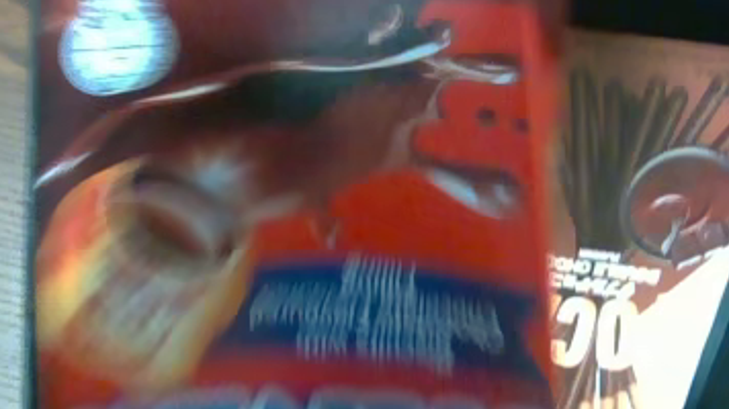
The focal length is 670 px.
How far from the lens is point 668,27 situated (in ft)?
0.640

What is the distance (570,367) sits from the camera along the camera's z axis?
0.656ft

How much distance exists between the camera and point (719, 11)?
193mm

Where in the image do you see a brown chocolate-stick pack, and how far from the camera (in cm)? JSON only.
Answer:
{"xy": [674, 223], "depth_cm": 18.9}

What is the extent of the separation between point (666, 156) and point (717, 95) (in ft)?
0.063

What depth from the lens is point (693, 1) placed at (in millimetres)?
193

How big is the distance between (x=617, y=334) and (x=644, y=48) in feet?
0.261

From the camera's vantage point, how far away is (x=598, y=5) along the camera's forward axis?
0.638 feet

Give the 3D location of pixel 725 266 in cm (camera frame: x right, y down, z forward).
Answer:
(9.8, 1.7, 19.1)

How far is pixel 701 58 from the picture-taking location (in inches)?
7.03

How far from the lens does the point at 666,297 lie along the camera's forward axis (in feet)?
0.637

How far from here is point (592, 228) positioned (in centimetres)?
18.9

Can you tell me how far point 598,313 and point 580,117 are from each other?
5.7 cm

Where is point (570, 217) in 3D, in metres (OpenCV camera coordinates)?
(0.056, 0.004, 0.188)
